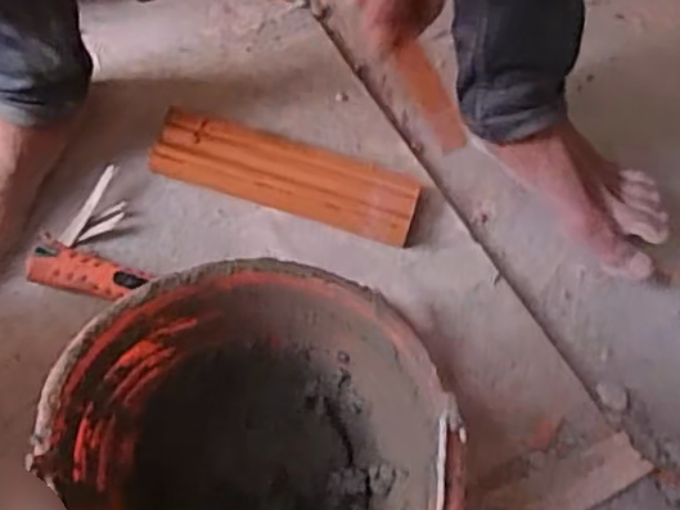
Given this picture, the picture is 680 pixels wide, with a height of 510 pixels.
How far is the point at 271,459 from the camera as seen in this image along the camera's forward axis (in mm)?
574

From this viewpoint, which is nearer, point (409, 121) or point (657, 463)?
point (657, 463)

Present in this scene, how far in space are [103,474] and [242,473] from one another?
0.11m

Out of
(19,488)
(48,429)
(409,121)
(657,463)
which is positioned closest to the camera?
(48,429)

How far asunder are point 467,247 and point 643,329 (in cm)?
16.6

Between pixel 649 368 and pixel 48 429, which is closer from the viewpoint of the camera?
pixel 48 429

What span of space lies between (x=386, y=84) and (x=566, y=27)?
201 mm

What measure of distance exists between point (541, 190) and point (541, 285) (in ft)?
0.30

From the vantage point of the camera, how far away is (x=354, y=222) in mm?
706

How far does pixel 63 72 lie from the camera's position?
2.078 ft

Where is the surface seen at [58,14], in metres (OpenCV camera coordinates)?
(-0.210, -0.177, 0.611)

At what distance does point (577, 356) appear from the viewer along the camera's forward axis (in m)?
0.69

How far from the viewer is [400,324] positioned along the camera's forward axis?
0.48 m

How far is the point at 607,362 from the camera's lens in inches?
27.53

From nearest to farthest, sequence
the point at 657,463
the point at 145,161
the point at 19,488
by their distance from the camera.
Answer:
the point at 19,488, the point at 657,463, the point at 145,161

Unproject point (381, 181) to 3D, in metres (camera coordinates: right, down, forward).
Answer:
(0.034, -0.062, 0.726)

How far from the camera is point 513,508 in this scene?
60.9cm

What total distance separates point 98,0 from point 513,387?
0.53 m

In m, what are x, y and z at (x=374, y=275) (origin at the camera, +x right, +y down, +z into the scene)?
(0.028, 0.018, 0.688)

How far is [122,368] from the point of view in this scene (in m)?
0.51

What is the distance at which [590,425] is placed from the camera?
64.9 centimetres

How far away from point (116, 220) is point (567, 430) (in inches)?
15.93

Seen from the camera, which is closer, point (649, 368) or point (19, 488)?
point (19, 488)
